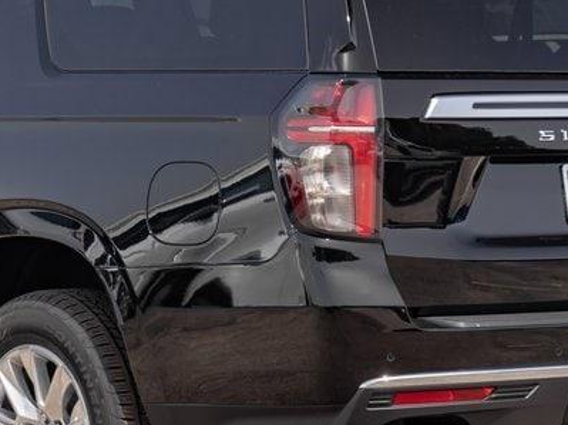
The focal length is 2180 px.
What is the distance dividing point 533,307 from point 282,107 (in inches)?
31.5

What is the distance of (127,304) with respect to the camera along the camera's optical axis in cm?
562

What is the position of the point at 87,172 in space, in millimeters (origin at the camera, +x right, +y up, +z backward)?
(-521, 106, -5772)

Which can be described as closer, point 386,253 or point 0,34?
point 386,253

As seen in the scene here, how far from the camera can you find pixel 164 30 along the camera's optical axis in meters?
5.88

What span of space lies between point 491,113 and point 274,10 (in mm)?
615

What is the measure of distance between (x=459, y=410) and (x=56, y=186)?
1268 millimetres

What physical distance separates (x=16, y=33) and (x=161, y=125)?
79 centimetres

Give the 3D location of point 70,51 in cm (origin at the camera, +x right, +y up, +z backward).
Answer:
(-60, 45, -609)

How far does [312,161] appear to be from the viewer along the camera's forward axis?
210 inches

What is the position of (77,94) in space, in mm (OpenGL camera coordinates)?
(-563, 323, -5935)

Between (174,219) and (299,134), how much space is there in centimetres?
43

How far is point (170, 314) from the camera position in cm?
553

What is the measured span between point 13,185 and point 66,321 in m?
0.42

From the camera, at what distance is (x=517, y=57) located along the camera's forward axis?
564 centimetres

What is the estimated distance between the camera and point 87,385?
575cm

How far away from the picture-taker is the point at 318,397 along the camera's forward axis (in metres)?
5.32

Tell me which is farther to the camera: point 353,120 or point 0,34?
point 0,34

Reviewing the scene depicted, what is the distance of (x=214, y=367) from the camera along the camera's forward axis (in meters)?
5.47

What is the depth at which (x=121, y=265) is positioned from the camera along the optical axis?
18.5ft
